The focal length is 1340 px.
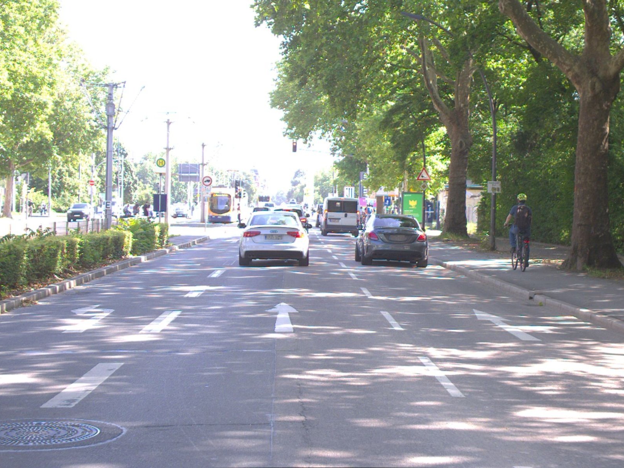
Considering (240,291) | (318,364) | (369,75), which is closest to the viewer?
(318,364)

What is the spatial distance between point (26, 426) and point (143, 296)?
12652 millimetres

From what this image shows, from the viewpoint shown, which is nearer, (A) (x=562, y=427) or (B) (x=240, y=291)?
(A) (x=562, y=427)

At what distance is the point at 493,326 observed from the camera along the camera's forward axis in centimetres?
1742

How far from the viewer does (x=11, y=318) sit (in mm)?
18027

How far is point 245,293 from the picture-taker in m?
22.7

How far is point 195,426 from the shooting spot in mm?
8935

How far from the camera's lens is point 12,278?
21601mm

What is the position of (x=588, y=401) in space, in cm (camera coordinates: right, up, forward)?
(225, -135, 1088)

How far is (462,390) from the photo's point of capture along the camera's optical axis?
11.2 meters

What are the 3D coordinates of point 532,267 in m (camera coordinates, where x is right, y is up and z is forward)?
(5.19, -0.78, 31.46)

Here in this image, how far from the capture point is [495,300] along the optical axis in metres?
22.4

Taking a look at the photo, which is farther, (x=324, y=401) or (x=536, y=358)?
(x=536, y=358)

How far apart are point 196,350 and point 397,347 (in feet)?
7.18

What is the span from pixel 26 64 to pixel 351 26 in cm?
3195

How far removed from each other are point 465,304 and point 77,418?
12674 millimetres

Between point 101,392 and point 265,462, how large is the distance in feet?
10.4

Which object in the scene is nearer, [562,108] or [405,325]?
[405,325]

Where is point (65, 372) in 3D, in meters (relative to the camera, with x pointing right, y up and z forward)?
(-2.22, -1.24, 12.04)

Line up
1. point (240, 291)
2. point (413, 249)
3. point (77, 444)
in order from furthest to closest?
1. point (413, 249)
2. point (240, 291)
3. point (77, 444)

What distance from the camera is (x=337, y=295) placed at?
22113 millimetres

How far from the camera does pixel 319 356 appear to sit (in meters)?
13.4

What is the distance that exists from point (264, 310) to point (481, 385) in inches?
296
